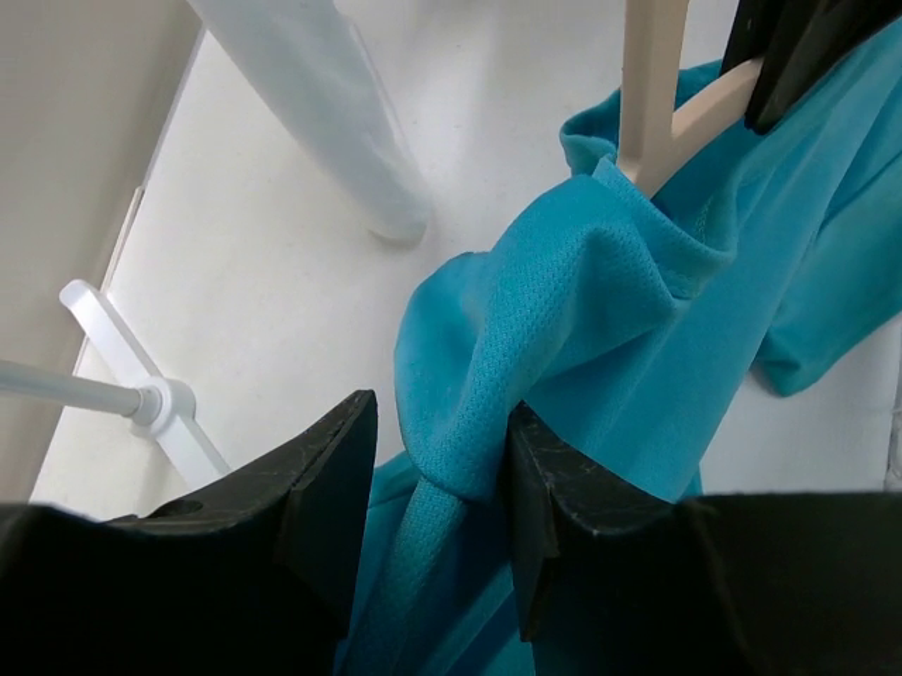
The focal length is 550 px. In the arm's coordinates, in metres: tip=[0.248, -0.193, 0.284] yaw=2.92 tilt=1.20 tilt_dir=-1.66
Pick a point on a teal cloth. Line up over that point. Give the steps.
Teal cloth: at (622, 310)
Spot straight below the gripper: (571, 469)
Gap right in the picture ≈ 0.052 m
Gap up in the picture ≈ 0.021 m
Picture right, in the arm's axes = (cos(yaw), sin(yaw)) = (cos(2.92), sin(2.92)) = (-0.976, 0.220)
Picture up, in the arm's axes = (-sin(yaw), cos(yaw)) = (-0.220, -0.976)
Move = gap right × picture right + gap up × picture up = 0.052 × (-0.976, 0.220) + 0.021 × (-0.220, -0.976) = (-0.055, -0.009) m
Target = tip + move = (0.248, -0.193) + (-0.055, -0.009) = (0.193, -0.202) m
Length of the move = √((-0.055)² + (-0.009)²) = 0.056 m
Lined up before the move (within 0.02 m)? 0.056 ≥ 0.02, so no
